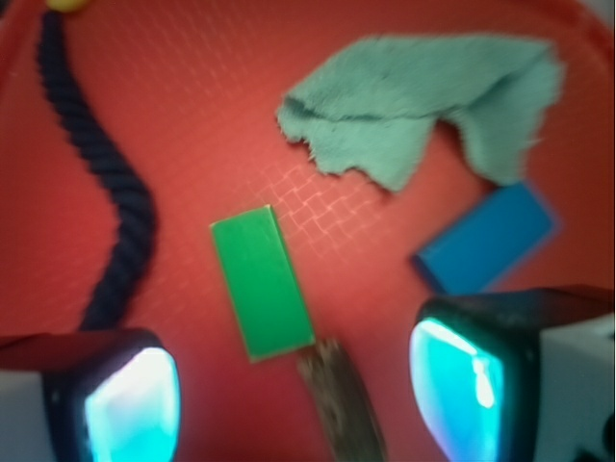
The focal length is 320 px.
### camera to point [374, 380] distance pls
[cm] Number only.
15.0

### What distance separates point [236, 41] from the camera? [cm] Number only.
17.9

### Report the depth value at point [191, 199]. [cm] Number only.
16.8

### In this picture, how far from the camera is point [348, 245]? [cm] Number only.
16.1

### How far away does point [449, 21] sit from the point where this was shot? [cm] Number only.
17.6

